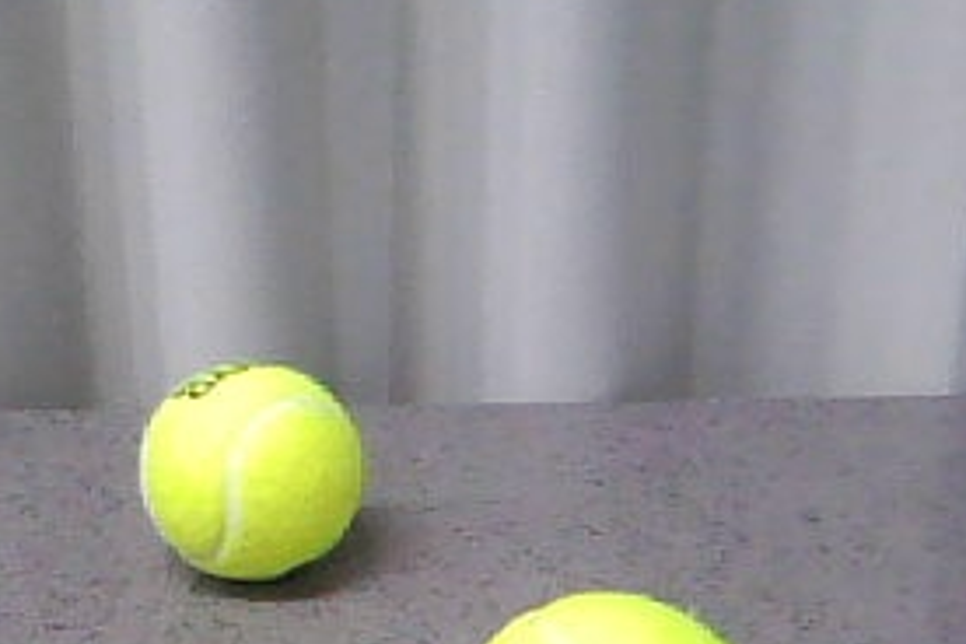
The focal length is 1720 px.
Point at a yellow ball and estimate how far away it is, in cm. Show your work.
Position in the image: (253, 456)
Edges: (141, 472), (365, 472)
Apparent size = 365 - 141 = 224 px
Actual size ≈ 6.8 cm
Depth = focal length × actual size / apparent size = 1720 × 6.8 / 224 = 52.2 cm
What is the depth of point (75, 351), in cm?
70.8
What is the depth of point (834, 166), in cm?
65.2
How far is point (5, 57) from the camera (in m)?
0.653
